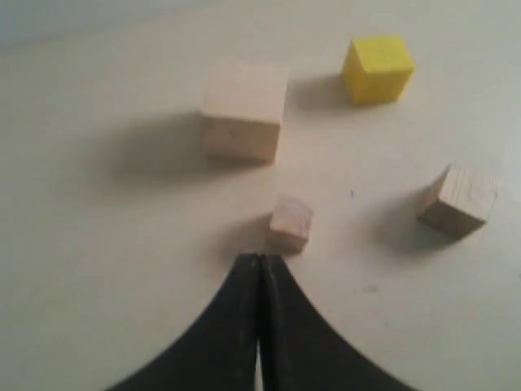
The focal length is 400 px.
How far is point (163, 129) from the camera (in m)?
0.47
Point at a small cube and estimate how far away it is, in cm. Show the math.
Pixel: (460, 199)
Edges: (444, 232), (473, 171)
Span in the image = sqrt((473 - 444)^2 + (232 - 171)^2) = 68 px
Actual span: about 6.6 cm
Distance = focal length * actual span / span in the image = 400 * 6.6 / 68 = 38.8 cm
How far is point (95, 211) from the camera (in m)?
0.41
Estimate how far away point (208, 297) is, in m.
0.37
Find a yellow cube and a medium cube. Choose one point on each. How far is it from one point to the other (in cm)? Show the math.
Yellow cube: at (378, 65), depth: about 45.9 cm
Medium cube: at (291, 216), depth: about 37.5 cm
Difference across the image: about 19.5 cm
Depth difference = 45.9 - 37.5 = 8.4 cm
Distance = sqrt(difference across the image^2 + depth difference^2) = sqrt(19.5^2 + 8.4^2) = 21.2 cm
